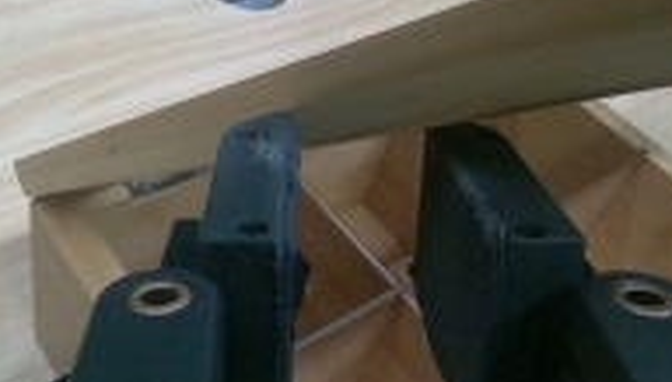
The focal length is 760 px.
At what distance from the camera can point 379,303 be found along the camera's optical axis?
8.87 inches

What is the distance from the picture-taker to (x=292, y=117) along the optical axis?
0.113 metres

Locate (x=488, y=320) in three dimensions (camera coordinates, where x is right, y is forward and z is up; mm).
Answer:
(15, 79, -13)

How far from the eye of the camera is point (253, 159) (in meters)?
0.093

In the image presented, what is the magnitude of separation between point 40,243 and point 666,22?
0.196 meters

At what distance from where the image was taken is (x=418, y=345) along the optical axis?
231mm

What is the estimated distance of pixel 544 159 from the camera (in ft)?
1.122

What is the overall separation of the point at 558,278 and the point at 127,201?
0.573ft

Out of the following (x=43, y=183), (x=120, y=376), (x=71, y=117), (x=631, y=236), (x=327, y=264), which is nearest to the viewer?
(x=120, y=376)

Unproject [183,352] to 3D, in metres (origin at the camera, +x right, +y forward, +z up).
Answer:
(-0.013, 0.064, -0.014)

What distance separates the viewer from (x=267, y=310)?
7.8 cm

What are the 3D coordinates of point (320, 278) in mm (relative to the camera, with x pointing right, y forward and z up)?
(-6, 259, -29)

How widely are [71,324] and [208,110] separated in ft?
0.386

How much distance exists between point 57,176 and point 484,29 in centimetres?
15.5

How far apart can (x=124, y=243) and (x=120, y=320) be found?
18.2cm

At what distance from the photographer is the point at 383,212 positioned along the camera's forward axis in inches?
13.30

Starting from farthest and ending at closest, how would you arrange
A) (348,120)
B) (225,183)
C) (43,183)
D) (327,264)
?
(327,264)
(43,183)
(348,120)
(225,183)

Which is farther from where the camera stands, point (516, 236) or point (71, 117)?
point (71, 117)

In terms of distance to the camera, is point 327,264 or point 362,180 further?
point 362,180

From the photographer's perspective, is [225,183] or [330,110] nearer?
[225,183]

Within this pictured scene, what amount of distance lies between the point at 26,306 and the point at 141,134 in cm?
14.2

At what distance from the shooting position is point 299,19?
449 millimetres

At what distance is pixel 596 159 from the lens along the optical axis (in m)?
0.323
